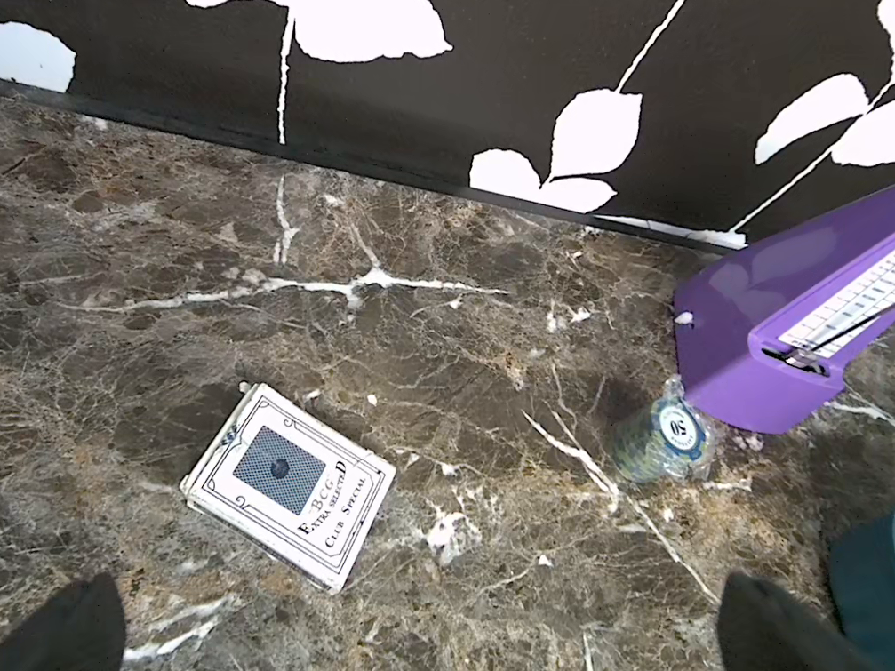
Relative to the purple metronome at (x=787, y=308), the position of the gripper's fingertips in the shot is lower.
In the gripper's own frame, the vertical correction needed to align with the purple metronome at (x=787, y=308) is 114 mm down.
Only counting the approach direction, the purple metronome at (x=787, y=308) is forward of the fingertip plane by 281 mm.
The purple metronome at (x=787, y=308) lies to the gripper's right.
